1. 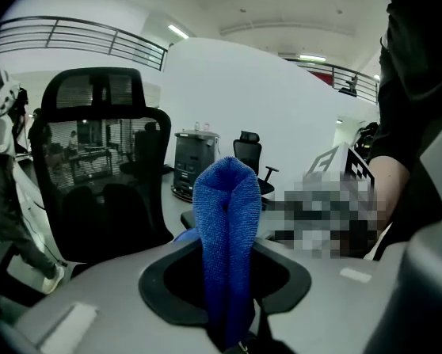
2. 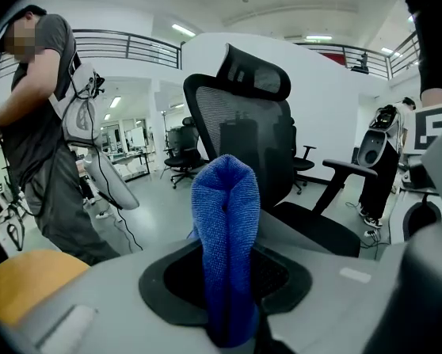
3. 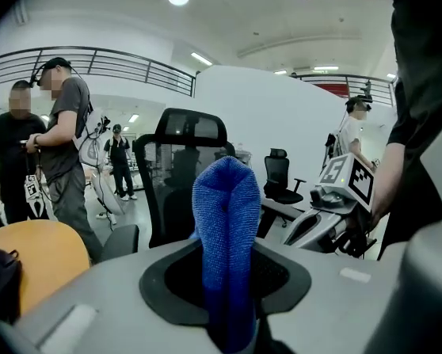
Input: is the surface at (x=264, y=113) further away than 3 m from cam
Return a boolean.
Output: False
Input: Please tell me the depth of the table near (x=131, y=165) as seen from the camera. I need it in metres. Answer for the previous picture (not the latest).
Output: 2.7 m
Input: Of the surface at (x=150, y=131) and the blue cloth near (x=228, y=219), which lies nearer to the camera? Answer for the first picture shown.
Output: The blue cloth near (x=228, y=219)
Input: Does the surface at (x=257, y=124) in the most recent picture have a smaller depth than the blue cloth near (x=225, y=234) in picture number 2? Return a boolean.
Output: False
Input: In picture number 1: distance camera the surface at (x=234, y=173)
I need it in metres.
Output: 0.1 m
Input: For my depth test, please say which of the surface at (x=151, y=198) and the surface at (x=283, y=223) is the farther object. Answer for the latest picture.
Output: The surface at (x=283, y=223)
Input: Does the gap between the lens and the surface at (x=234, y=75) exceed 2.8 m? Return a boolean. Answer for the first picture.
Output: False
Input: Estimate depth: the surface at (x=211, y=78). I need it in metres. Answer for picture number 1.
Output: 1.9 m
